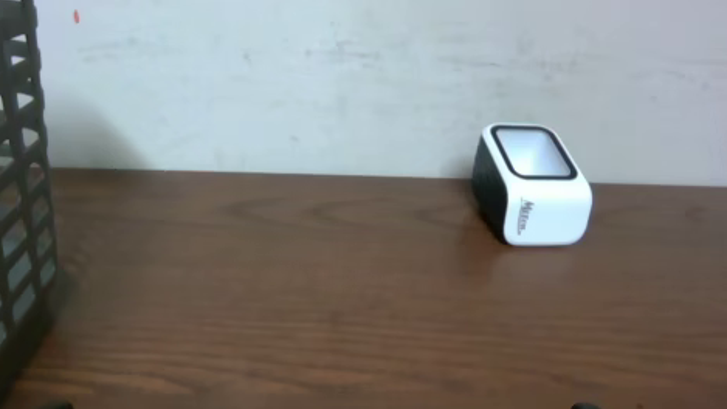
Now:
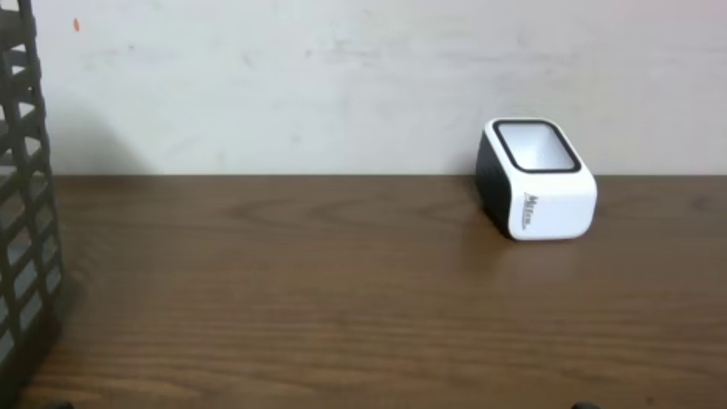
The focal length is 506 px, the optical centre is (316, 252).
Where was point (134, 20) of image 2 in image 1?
[134, 14]
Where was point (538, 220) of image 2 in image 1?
[533, 226]
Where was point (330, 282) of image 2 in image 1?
[325, 282]
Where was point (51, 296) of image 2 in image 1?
[45, 289]
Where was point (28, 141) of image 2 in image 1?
[26, 132]
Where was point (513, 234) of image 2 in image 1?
[508, 239]
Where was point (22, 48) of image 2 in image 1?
[23, 39]
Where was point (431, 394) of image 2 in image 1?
[424, 396]
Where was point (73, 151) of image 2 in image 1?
[70, 144]
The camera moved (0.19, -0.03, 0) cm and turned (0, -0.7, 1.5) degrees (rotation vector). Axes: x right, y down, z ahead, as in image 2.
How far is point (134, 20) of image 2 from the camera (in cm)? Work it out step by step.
Same point in image 1: (134, 14)
Lens distortion: small
Without the rotation = (134, 14) rotated by (0, 0.7, -1.5) degrees = (135, 20)
Shift in x = 135 − 134 = 1 px, too small to triangulate
Depth by eye ≈ 52.8 cm
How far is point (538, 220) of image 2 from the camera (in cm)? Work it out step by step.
Same point in image 1: (533, 226)
Lens distortion: small
Without the rotation = (533, 226) rotated by (0, 0.7, -1.5) degrees = (540, 220)
Shift in x = 540 − 538 = 2 px, too small to triangulate
Depth by eye ≈ 48.6 cm
